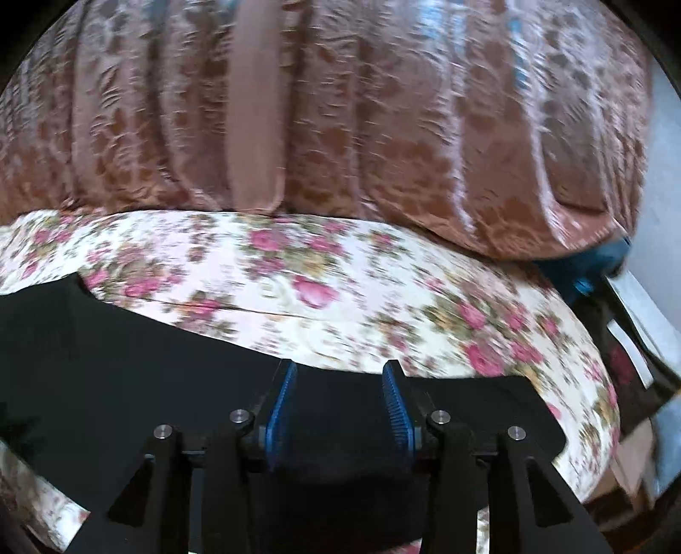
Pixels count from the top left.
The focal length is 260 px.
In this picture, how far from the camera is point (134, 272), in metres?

0.293 m

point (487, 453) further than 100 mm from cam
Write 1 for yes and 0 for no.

0

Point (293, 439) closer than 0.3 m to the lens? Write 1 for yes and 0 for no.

1

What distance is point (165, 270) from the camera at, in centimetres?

31.4 cm

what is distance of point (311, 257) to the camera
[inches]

16.0 in

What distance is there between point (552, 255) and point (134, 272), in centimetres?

73.7 cm

